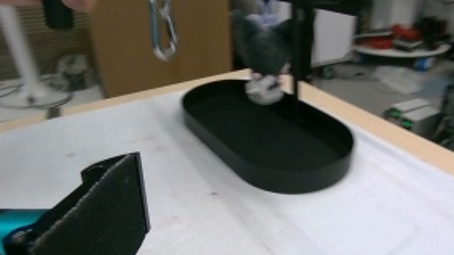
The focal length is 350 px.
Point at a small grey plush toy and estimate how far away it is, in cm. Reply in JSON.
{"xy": [260, 37], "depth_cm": 45.0}
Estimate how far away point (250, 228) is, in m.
0.331
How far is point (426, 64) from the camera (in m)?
2.719
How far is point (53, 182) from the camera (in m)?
0.392
